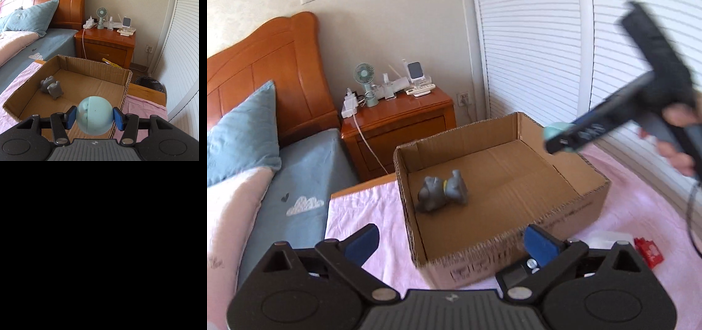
Camera-to-light teal ball at (x=94, y=117) range?
(A) 12 centimetres (B) 21 centimetres
Answer: (A) 12 centimetres
What depth does the camera see the spot at (x=77, y=153) at?
(A) 9 centimetres (B) 5 centimetres (C) 2 centimetres (D) 16 centimetres
Answer: (B) 5 centimetres
How far does the bed at (x=16, y=46) lie from the point of view of this shot?
(A) 43 centimetres (B) 30 centimetres (C) 62 centimetres (D) 21 centimetres
Answer: (C) 62 centimetres
